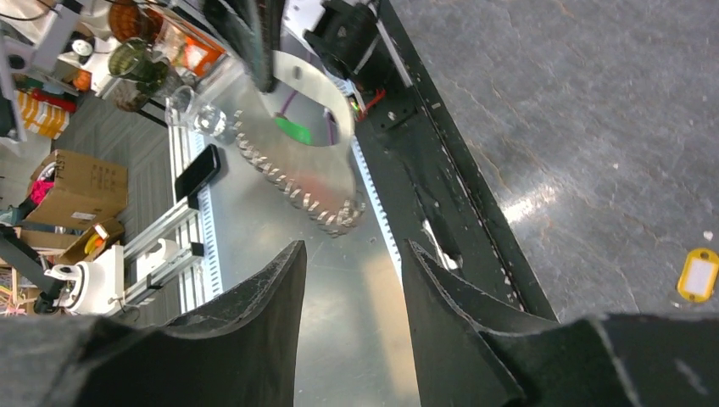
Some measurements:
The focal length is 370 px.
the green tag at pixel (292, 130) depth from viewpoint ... 0.248m
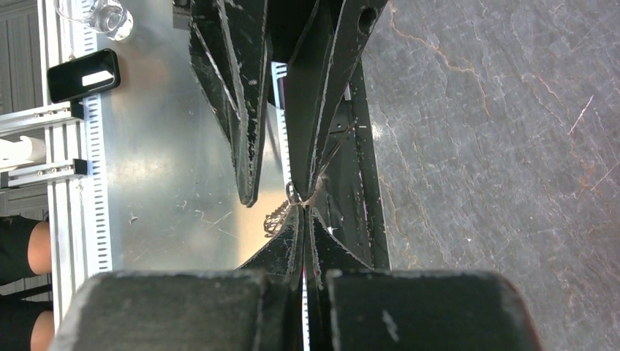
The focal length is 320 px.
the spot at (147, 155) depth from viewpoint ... 0.574m
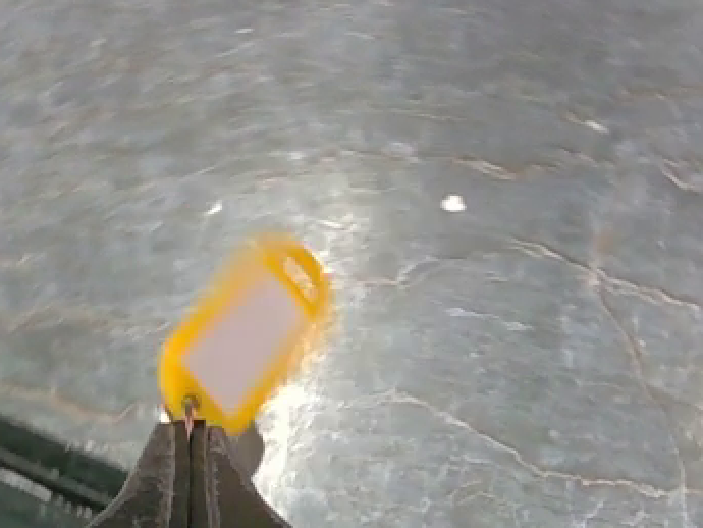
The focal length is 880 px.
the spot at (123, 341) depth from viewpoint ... 0.385m
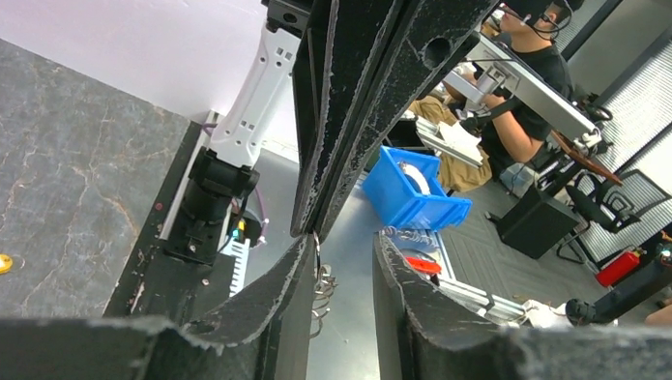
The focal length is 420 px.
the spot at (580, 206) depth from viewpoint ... 3.479m
